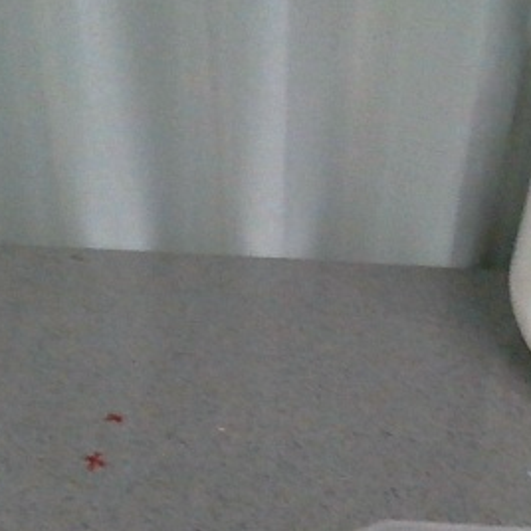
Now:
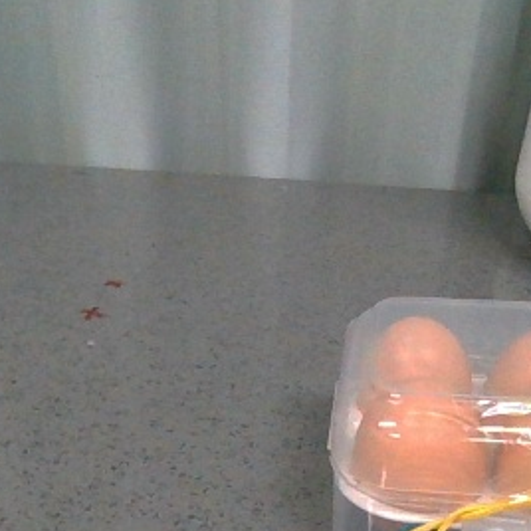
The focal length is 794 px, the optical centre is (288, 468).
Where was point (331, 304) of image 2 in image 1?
[328, 438]
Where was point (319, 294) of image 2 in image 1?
[316, 425]
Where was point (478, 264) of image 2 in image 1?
[472, 374]
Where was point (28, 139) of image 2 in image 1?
[26, 221]
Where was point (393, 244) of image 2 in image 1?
[388, 349]
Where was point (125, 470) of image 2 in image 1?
out of view
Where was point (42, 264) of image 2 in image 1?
[44, 392]
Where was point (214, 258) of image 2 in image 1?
[213, 377]
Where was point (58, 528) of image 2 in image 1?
out of view
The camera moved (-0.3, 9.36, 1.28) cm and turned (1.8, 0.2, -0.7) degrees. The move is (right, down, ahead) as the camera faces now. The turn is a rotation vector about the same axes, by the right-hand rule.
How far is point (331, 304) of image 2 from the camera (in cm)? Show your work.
Same point in image 1: (328, 438)
Lens distortion: small
Corrected for the turn = (328, 438) rotated by (-1.8, -0.2, 0.7) degrees = (325, 463)
Disparity in y = 463 - 304 = 159 px
Pixels from centre = 463 - 468 = -5 px
Depth = (focal length × move down - pixels from centre × move ahead) / disparity = (794 × 9.36 - (-5) × 1.28) / 159 = (7431.84 - (-6.4)) / 159 = 7438.24 / 159 = 46.8 cm
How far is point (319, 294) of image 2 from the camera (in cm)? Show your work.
Same point in image 1: (316, 425)
Lens distortion: small
Corrected for the turn = (316, 425) rotated by (-1.8, -0.2, 0.7) degrees = (314, 450)
Disparity in y = 450 - 294 = 156 px
Pixels from centre = 450 - 468 = -18 px
Depth = (focal length × move down - pixels from centre × move ahead) / disparity = (794 × 9.36 - (-18) × 1.28) / 156 = (7431.84 - (-23.04)) / 156 = 7454.88 / 156 = 47.8 cm
